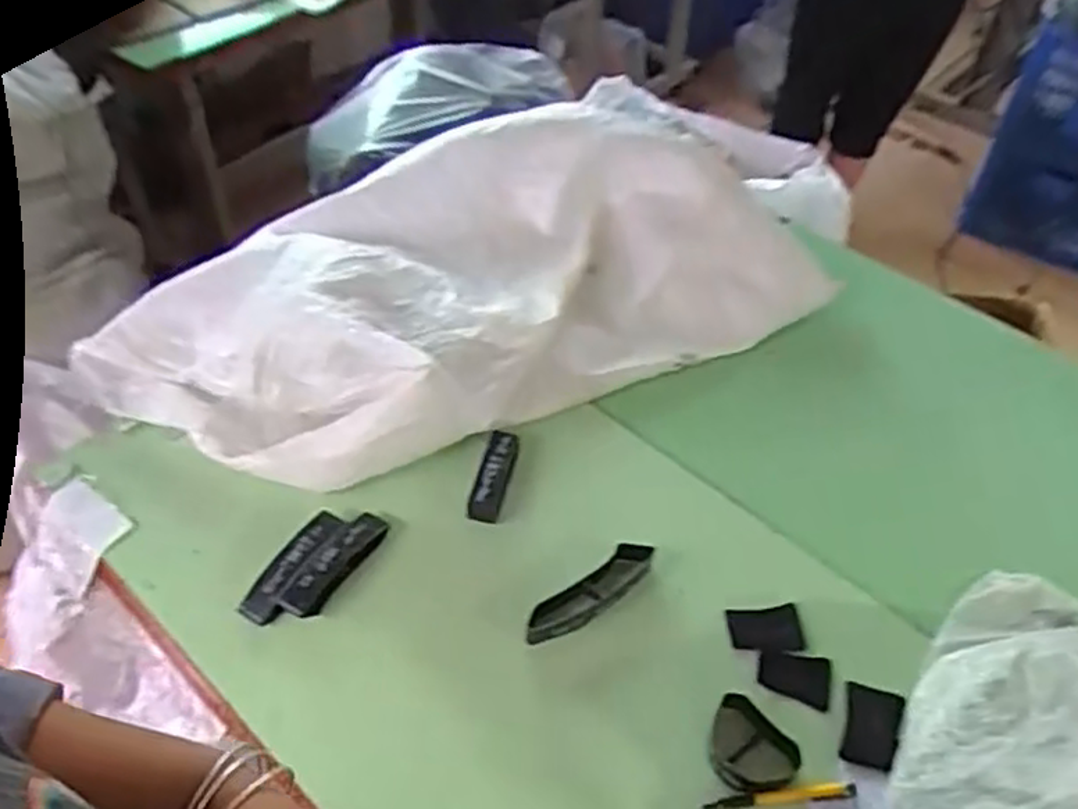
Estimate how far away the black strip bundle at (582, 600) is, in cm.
89.3
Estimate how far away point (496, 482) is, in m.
0.972
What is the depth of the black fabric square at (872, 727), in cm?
82.0
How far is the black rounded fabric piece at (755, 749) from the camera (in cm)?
79.1
